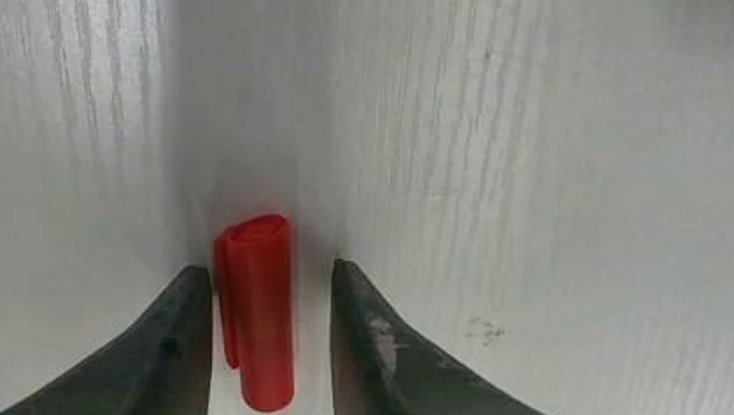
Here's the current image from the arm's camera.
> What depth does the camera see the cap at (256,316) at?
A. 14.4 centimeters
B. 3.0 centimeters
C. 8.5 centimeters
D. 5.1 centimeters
A. 14.4 centimeters
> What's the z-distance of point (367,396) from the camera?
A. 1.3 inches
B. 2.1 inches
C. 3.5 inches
C. 3.5 inches
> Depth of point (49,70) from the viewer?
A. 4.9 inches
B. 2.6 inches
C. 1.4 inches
A. 4.9 inches
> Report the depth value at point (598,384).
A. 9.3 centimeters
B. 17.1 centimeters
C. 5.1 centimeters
B. 17.1 centimeters
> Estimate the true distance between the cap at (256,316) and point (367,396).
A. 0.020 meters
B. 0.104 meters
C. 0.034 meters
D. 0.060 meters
D. 0.060 meters
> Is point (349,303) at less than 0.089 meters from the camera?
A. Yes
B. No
B. No
